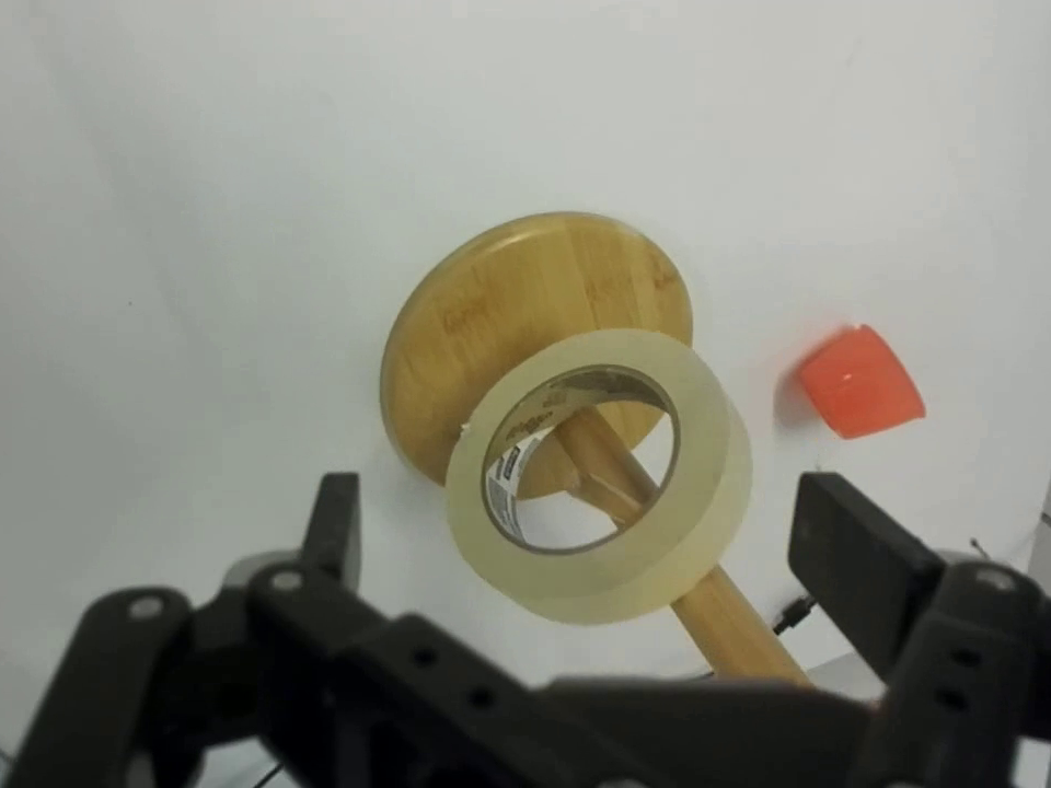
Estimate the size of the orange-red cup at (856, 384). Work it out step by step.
Real size ≈ 5.7 cm
Endpoints: (824, 340), (889, 428)
Size in the image = √((889 - 824)² + (428 - 340)²) = 109 px
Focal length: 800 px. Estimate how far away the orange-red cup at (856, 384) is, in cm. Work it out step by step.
Distance from the camera = focal length × real size / size in the image = 800 × 5.7 / 109 = 41.8 cm
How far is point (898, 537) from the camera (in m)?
0.128
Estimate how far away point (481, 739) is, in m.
0.079
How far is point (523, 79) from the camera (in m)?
0.330
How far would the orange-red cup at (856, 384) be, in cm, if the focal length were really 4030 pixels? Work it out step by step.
Distance from the camera = focal length × real size / size in the image = 4030 × 5.7 / 109 = 210.7 cm
